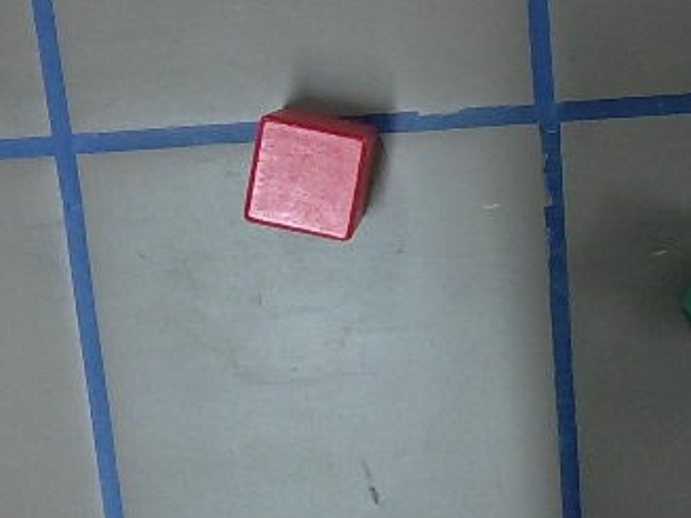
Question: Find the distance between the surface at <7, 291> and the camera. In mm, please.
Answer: I'd estimate 518 millimetres.

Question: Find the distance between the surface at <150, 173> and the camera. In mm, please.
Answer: I'd estimate 496 millimetres.

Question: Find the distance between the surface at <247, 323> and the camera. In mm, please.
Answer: I'd estimate 508 millimetres.

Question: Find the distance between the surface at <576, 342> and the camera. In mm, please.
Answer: I'd estimate 491 millimetres.

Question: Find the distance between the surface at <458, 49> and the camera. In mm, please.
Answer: I'd estimate 465 millimetres.

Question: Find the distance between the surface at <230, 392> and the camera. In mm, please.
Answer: I'd estimate 517 millimetres.

